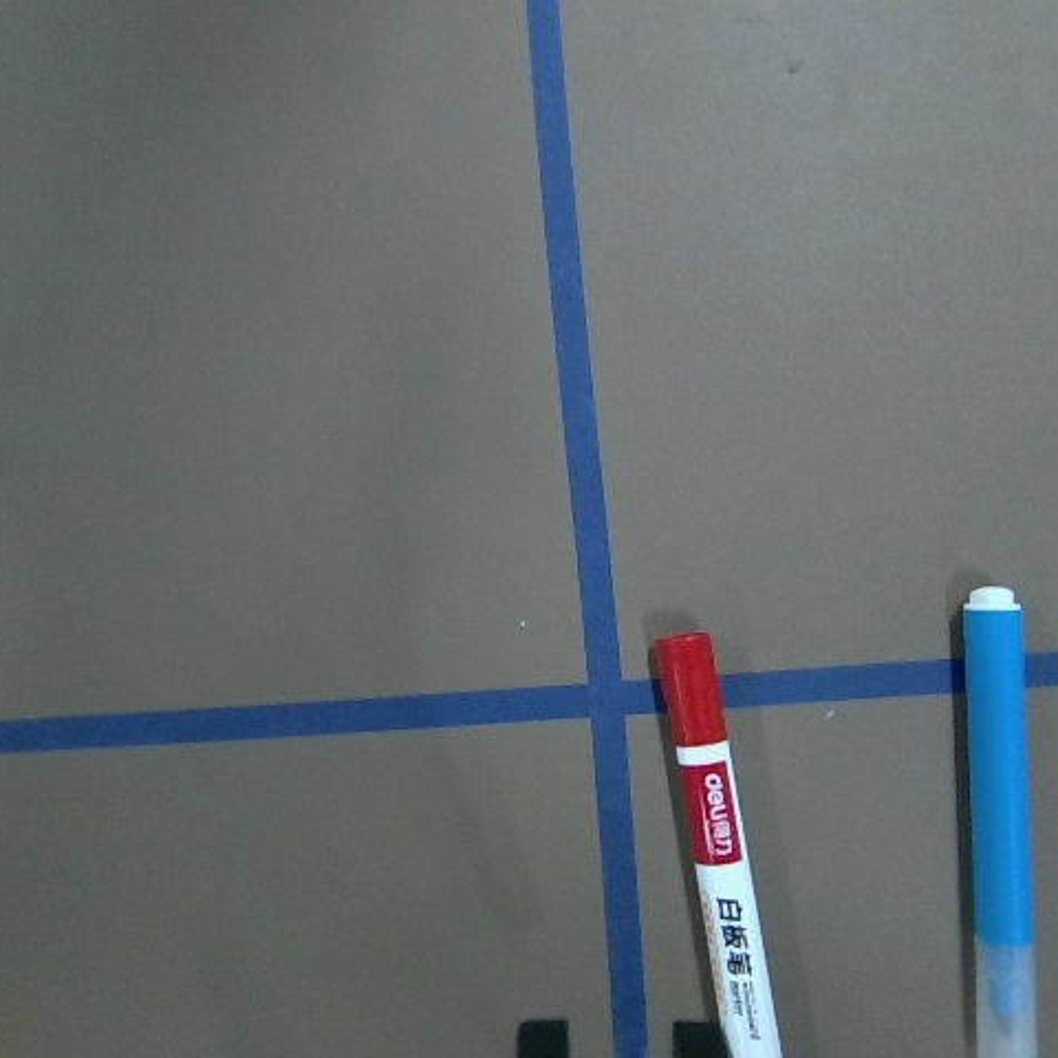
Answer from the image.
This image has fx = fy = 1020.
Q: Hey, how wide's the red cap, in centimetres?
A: 1.6 cm
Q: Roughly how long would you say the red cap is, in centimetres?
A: 3.0 cm
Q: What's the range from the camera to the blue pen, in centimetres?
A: 28.4 cm
